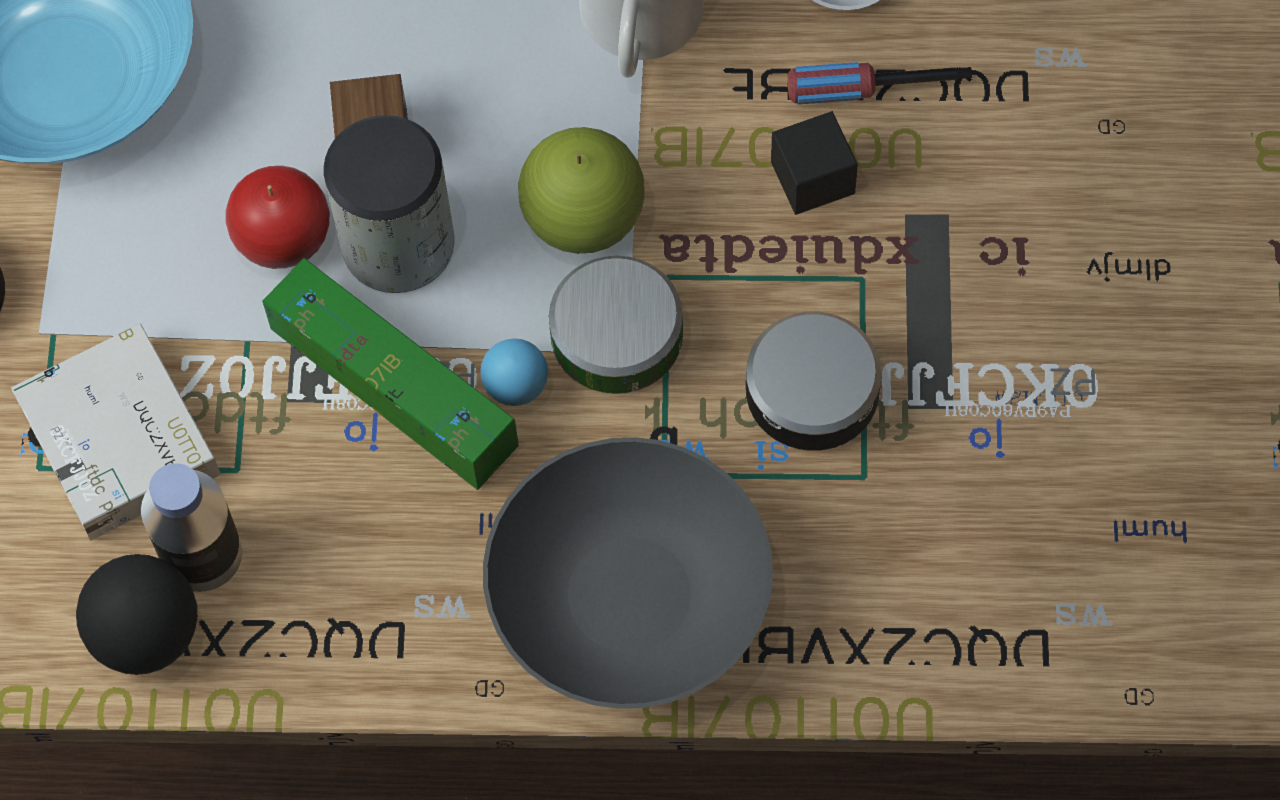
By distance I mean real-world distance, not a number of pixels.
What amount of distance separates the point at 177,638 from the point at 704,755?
0.752 meters

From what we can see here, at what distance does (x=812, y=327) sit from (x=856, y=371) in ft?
0.134

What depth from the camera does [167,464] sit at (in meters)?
1.920

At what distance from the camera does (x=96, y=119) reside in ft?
6.717

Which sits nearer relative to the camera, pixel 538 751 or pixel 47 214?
pixel 47 214

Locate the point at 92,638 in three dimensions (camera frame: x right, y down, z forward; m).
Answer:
(-0.328, 0.143, 1.845)

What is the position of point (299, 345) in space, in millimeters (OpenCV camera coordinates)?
(-218, -35, 1967)

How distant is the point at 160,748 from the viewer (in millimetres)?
2522

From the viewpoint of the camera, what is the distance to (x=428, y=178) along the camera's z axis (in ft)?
6.249

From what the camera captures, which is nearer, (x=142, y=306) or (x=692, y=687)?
(x=692, y=687)

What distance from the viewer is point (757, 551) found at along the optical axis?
187.9 centimetres

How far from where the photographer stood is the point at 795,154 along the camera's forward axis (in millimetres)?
1985

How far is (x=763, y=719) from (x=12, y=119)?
647 mm

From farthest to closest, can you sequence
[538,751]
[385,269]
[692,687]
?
[538,751]
[385,269]
[692,687]

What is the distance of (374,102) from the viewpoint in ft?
6.563

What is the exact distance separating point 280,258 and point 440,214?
111mm

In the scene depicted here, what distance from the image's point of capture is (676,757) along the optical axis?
2510 mm
